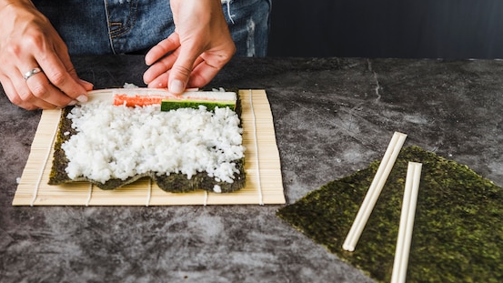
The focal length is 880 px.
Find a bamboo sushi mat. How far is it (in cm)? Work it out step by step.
Position in the image: (149, 190)
Opposite edges: (18, 185), (277, 157)
Apparent size = √((277 − 18)² + (185 − 157)²) = 261 px
Physical size ≈ 26.0 cm
Distance from the camera = focal length × physical size ÷ apparent size = 880 × 26.0 ÷ 261 = 87.7 cm
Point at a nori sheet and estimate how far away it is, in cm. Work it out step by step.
Position in the image: (161, 180)
Opposite edges: (54, 156), (245, 184)
Apparent size = √((245 − 54)² + (184 − 156)²) = 193 px
Physical size ≈ 19.0 cm
Distance from the camera = focal length × physical size ÷ apparent size = 880 × 19.0 ÷ 193 = 86.6 cm
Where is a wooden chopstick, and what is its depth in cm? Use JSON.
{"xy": [405, 233], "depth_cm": 80.6}
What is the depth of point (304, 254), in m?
0.79
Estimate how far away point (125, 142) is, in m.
0.92
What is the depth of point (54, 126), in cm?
97.4
